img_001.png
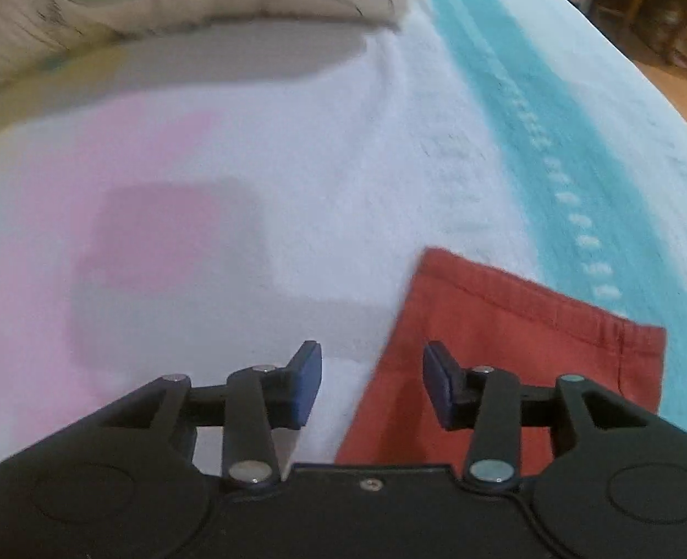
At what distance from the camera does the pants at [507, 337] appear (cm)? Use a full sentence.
The depth of the pants at [507, 337] is 16.8 centimetres.
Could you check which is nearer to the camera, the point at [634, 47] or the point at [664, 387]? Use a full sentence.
Of the point at [634, 47] and the point at [664, 387], the lower depth value goes to the point at [664, 387].
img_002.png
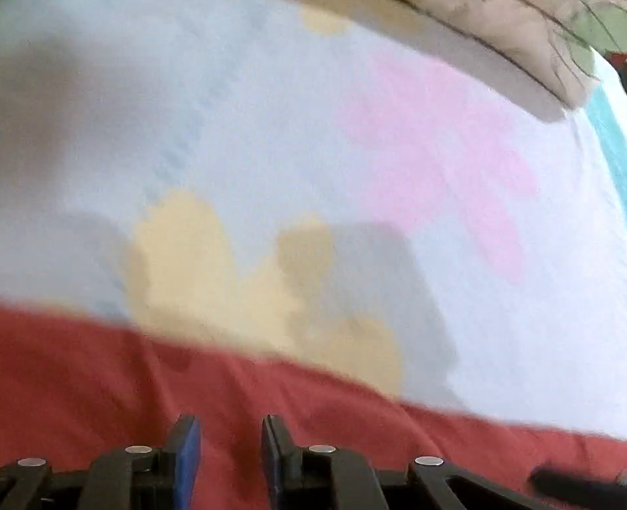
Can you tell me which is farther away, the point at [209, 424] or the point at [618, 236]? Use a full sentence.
Of the point at [209, 424] and the point at [618, 236], the one with the larger depth is the point at [618, 236].
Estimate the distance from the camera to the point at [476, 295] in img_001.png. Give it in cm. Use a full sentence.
The distance between the camera and the point at [476, 295] in img_001.png comes out to 18.0 centimetres.
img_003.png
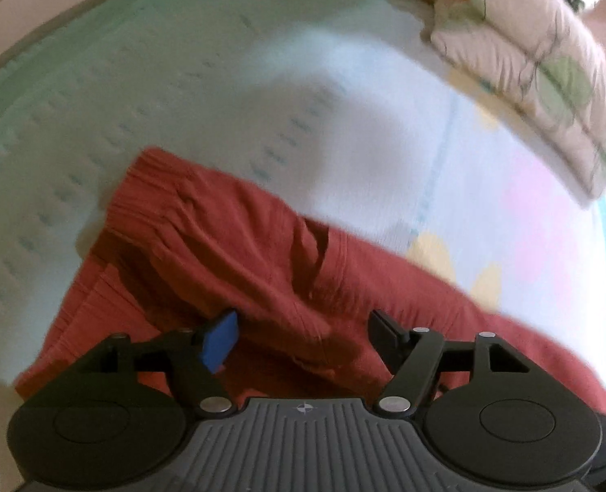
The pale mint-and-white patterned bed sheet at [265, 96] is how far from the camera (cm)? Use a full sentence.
The camera is separated from the pale mint-and-white patterned bed sheet at [265, 96] by 29.8 centimetres.
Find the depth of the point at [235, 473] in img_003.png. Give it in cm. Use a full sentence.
Measured from the camera, the point at [235, 473] in img_003.png is 4.3 centimetres away.
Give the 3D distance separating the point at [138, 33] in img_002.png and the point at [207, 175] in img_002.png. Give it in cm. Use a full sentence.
distance from the point at [138, 33] in img_002.png to the point at [207, 175] in img_002.png is roughly 19.7 centimetres
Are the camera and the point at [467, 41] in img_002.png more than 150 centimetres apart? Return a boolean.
False
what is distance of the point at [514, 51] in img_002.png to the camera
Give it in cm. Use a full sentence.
The estimated depth of the point at [514, 51] in img_002.png from the camera is 58.4 centimetres.
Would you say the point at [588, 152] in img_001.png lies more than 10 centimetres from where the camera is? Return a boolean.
True
